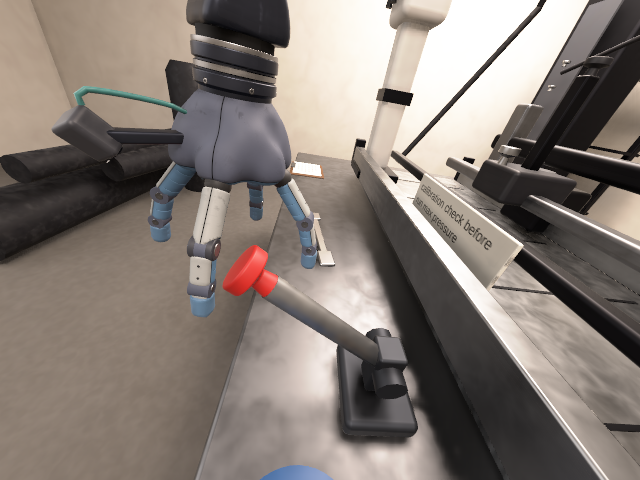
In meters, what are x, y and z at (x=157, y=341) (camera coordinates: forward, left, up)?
(1.319, 0.943, -0.589)

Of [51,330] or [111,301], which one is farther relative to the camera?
[111,301]

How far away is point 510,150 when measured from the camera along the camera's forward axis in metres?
0.914

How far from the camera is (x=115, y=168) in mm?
2032

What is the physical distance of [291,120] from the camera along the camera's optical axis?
380.1 cm

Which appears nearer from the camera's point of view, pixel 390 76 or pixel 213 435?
pixel 213 435

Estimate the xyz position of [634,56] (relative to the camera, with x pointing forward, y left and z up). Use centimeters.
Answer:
(218.7, -302.5, 176.5)

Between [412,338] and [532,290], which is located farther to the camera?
[532,290]

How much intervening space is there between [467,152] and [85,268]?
17.516 feet

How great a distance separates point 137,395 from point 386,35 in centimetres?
461.3

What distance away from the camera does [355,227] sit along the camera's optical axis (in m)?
1.033

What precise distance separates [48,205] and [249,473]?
2.482m

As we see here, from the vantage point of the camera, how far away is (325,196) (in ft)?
4.241

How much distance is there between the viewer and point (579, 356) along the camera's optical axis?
51.0 cm

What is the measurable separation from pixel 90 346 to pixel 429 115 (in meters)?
4.794

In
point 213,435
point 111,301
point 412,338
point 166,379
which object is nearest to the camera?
point 213,435

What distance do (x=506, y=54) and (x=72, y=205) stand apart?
560.0cm

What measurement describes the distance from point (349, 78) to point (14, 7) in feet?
14.299

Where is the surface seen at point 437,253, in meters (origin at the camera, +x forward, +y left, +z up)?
(0.536, -0.277, -0.032)

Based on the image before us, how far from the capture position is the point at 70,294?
4.868 feet

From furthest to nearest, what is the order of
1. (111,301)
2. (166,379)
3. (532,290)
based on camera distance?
(111,301)
(166,379)
(532,290)

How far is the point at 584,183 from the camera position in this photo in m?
3.150

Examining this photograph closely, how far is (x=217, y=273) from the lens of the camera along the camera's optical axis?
72.65 inches
